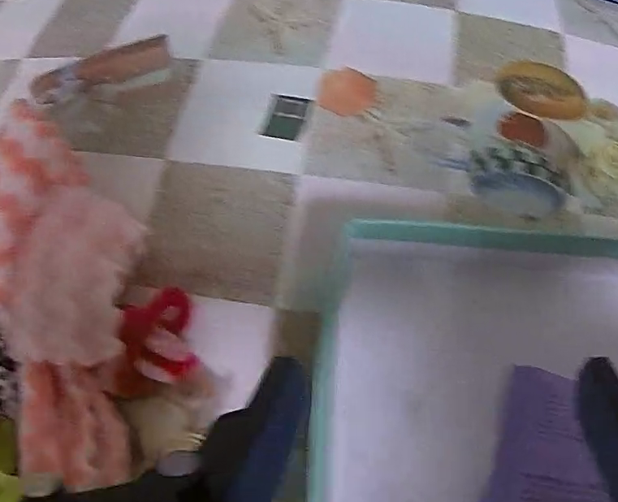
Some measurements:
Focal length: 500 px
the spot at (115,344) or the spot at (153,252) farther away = spot at (153,252)
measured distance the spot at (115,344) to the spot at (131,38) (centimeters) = 18.7
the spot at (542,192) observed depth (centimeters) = 21.3
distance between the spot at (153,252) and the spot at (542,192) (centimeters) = 18.0
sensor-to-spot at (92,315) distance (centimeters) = 16.5
